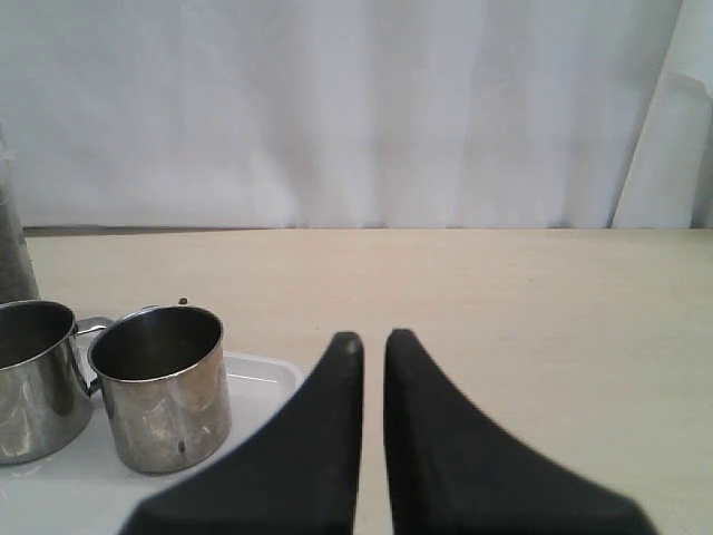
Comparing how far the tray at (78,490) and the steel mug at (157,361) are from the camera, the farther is the steel mug.
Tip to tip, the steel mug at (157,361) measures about 11.3 centimetres.
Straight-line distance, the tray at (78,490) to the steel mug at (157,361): 9.5 centimetres.
